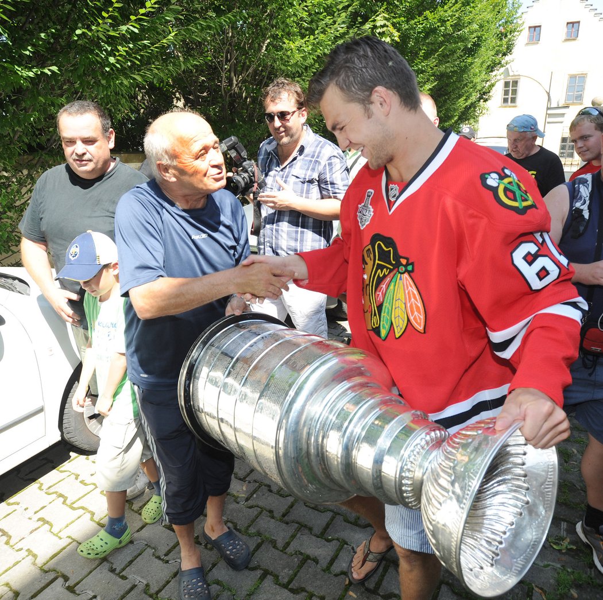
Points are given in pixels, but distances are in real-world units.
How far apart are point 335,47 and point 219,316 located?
1147 millimetres

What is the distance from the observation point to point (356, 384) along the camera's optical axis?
131 cm

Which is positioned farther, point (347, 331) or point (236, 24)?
point (236, 24)

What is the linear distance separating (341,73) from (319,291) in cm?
83

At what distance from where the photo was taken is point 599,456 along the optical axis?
2322 mm

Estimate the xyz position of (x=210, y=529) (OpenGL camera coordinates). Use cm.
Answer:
(-46, -115, -250)

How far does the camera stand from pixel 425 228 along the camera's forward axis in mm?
1431

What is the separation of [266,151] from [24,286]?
73.8 inches

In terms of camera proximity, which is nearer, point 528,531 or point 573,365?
point 528,531

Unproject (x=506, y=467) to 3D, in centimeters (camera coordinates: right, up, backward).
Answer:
(48, -39, -116)

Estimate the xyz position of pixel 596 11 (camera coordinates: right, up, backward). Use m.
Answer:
(19.07, 18.64, -32.25)

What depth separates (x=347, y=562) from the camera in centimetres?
243

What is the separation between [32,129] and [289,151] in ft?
8.65

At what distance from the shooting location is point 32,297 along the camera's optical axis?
3.00 meters

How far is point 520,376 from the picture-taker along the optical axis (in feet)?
3.94

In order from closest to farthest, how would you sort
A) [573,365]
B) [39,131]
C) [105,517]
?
[573,365] < [105,517] < [39,131]

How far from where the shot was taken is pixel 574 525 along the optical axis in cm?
263

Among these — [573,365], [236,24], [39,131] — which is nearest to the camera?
[573,365]

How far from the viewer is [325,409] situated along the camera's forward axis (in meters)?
1.24

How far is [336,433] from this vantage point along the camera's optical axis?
121 centimetres

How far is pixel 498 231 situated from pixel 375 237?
1.32 ft

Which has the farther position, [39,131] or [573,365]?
[39,131]

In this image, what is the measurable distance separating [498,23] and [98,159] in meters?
31.2
